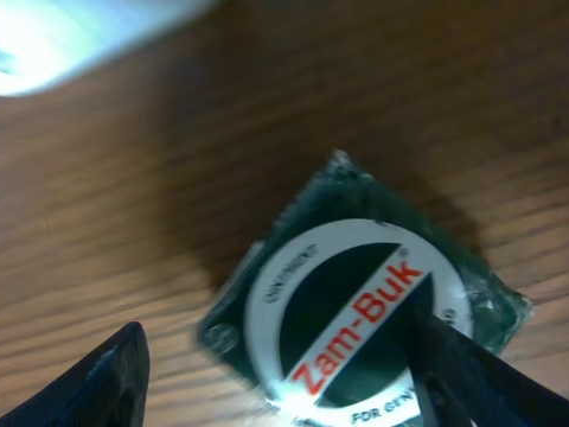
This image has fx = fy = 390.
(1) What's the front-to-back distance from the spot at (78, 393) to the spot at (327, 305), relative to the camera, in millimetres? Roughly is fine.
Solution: 34
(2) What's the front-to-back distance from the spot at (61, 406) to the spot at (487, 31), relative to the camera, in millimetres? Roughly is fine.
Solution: 57
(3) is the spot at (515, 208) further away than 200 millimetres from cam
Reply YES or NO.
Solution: NO.
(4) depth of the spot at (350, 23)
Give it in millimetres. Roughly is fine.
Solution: 119
